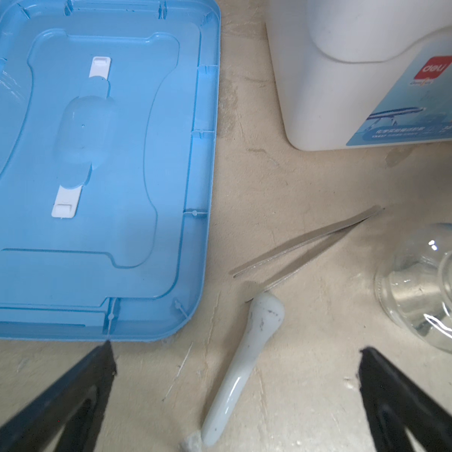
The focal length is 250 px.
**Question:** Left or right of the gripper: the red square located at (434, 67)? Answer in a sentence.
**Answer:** Relative to the end effector, the red square located at (434, 67) falls on the right.

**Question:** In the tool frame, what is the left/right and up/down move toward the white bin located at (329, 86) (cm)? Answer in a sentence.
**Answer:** In the gripper frame, pointing the fingers straight at the white bin located at (329, 86) calls for a shift of 6.1 cm to the right and 8.6 cm up.

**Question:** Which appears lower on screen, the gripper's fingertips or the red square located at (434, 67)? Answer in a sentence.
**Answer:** In the image, the gripper's fingertips appear lower than the red square located at (434, 67).

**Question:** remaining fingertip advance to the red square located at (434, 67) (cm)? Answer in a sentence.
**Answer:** Depth-wise, along the approach, the red square located at (434, 67) lies in front of the fingers by 10.5 cm.

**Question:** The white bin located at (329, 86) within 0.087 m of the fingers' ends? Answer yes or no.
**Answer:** No.

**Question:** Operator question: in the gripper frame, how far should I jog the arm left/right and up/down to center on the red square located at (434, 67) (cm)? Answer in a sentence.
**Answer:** Aligning the claw with the red square located at (434, 67) in the end effector's frame takes 11.8 cm to the right and 9.5 cm up.

